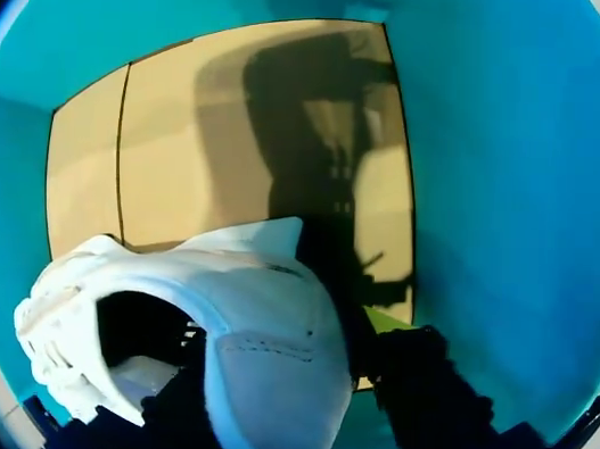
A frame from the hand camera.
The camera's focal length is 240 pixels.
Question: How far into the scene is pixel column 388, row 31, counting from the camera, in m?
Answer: 0.123 m.

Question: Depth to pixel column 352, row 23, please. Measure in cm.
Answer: 12.8 cm.

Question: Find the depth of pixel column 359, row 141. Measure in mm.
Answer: 138 mm.

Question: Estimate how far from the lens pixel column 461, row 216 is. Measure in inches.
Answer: 3.5 in.

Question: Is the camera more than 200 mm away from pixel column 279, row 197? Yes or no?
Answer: No.

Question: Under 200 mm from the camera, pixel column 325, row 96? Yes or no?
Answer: Yes.

